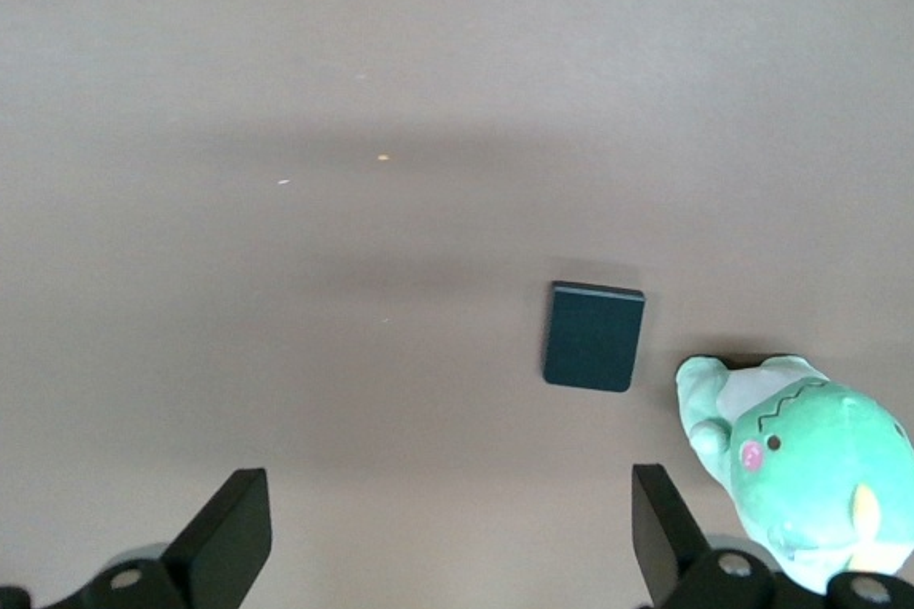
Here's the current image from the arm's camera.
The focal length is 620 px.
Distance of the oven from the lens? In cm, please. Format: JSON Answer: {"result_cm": null}
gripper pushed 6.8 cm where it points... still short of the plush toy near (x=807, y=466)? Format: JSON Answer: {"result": true}
